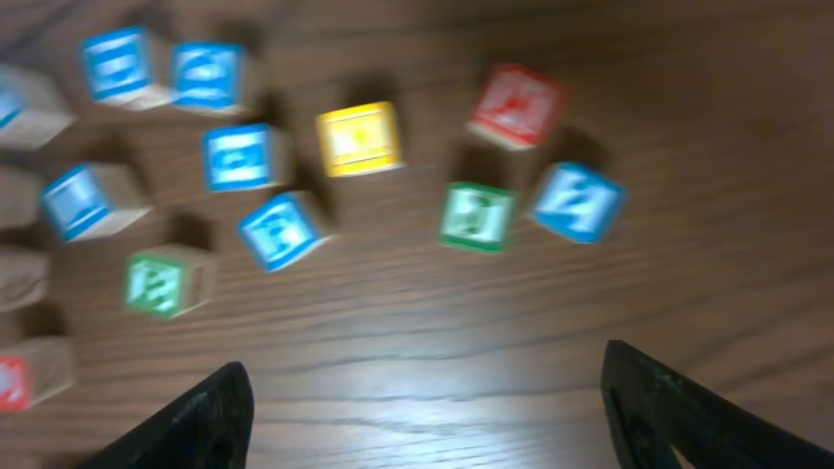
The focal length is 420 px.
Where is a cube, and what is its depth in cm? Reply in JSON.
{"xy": [97, 202], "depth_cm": 21.9}
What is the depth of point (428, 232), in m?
0.23
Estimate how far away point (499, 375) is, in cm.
23.8
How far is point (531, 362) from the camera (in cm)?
23.5
